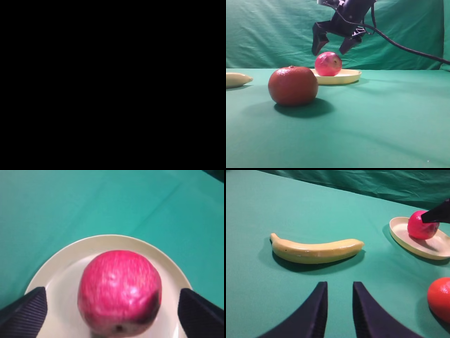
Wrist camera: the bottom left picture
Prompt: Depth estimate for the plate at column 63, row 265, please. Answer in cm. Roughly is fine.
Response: It's roughly 22 cm from the lens.

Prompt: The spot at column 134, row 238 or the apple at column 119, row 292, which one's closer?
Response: It's the apple at column 119, row 292.

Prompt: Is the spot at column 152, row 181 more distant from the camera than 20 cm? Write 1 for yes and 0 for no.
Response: 1

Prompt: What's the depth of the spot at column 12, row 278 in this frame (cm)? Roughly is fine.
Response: Its depth is about 22 cm.

